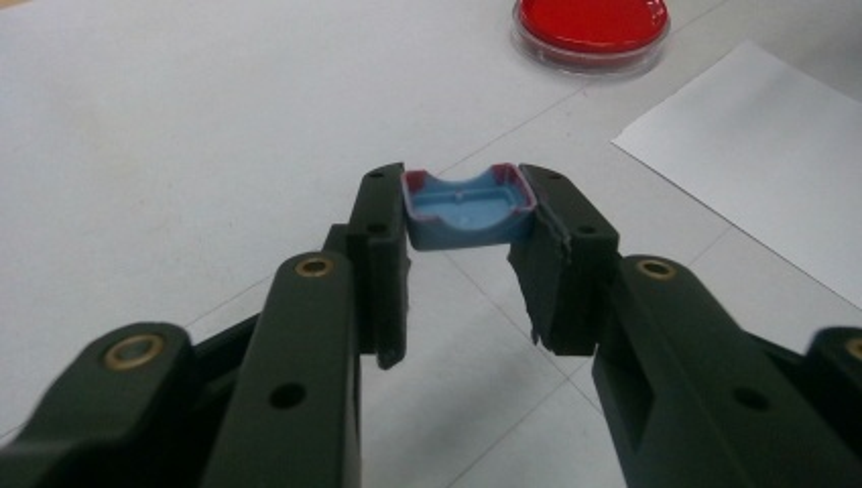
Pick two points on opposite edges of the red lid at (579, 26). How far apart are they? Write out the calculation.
Real span ≈ 7.1 cm
Endpoints: (523, 26), (663, 26)
Apparent span = 663 - 523 = 140 px
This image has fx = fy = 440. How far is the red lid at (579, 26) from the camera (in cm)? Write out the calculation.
Distance = focal length · real span / apparent span = 440 · 7.1 / 140 = 22.3 cm
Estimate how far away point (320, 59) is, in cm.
23.8
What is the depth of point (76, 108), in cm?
22.0
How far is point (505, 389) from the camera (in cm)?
13.5
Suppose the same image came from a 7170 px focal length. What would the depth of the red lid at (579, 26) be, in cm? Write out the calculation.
Distance = focal length · real span / apparent span = 7170 · 7.1 / 140 = 363.6 cm
